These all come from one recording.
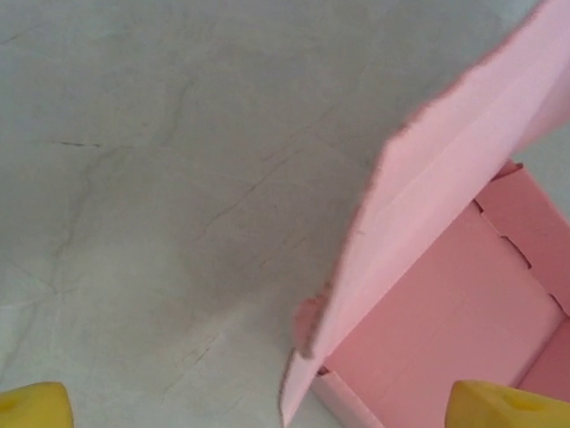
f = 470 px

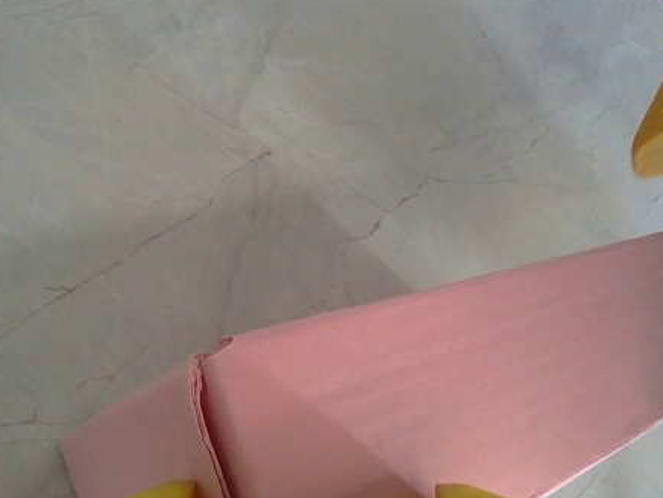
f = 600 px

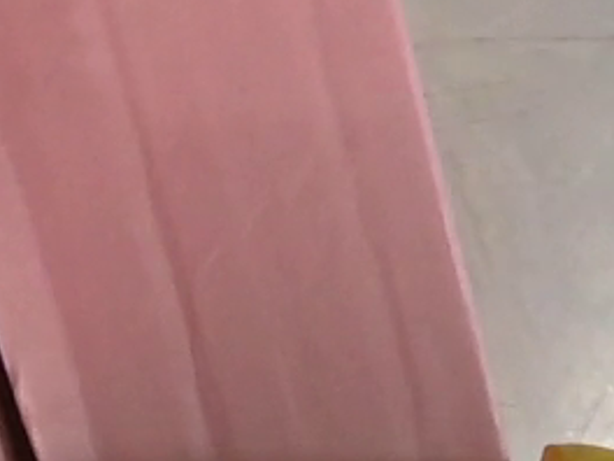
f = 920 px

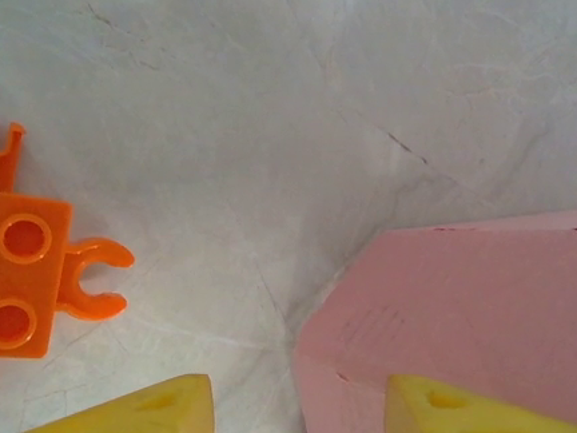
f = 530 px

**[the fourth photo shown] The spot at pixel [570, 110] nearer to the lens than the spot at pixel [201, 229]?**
nope

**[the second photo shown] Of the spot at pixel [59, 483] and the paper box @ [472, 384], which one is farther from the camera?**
the spot at pixel [59, 483]

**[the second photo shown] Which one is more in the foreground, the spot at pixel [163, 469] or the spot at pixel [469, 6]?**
the spot at pixel [163, 469]

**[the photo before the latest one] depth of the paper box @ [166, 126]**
approx. 2.8 inches

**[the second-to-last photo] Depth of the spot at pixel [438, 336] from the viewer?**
approx. 3.0 inches

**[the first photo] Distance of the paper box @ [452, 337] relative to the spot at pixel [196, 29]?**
approx. 8.5 inches

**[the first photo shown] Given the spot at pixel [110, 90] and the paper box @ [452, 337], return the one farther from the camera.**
the paper box @ [452, 337]

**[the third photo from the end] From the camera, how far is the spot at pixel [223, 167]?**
approx. 8.8 inches

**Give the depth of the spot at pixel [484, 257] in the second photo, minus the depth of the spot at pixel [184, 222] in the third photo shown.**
8.3 inches

